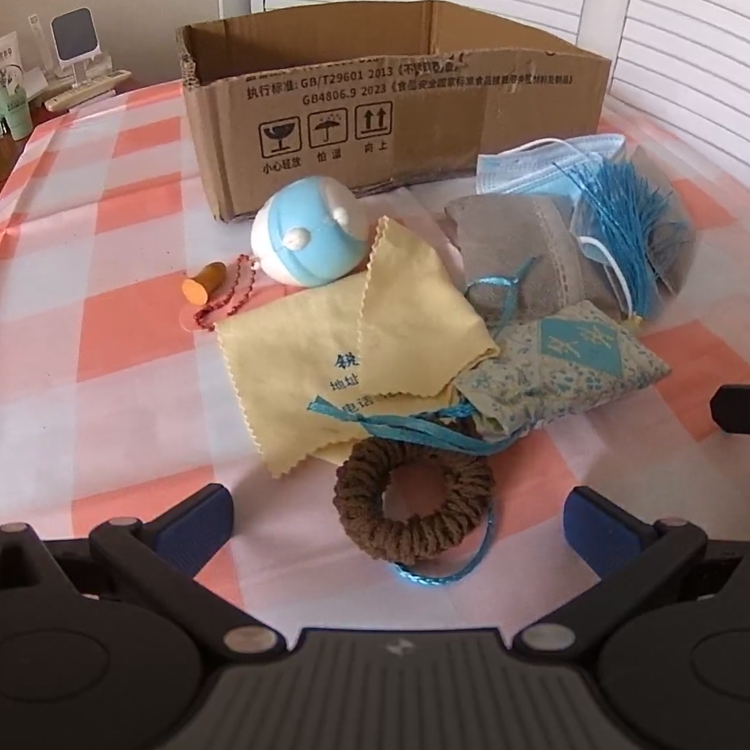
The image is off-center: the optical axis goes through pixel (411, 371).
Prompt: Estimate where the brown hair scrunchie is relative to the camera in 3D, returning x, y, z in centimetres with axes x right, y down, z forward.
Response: (0.3, 4.6, 13.2)

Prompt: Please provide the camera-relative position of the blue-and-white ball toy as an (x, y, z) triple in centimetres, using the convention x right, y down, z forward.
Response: (-3.5, -5.2, 18.5)

